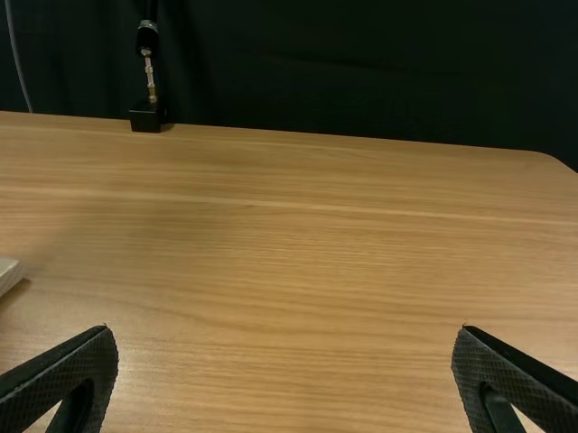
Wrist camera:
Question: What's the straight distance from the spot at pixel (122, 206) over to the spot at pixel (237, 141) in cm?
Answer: 22.6 centimeters

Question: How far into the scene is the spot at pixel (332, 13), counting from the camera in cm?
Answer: 59.1 centimeters

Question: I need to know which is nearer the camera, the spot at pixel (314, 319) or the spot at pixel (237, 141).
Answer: the spot at pixel (314, 319)

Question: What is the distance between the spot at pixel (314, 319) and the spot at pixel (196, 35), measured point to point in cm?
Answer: 56.6 centimeters

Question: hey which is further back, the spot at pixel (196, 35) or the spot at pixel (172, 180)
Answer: the spot at pixel (196, 35)

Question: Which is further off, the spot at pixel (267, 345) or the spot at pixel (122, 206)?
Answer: the spot at pixel (122, 206)

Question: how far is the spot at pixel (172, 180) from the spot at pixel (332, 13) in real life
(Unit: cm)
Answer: 40.3 centimeters

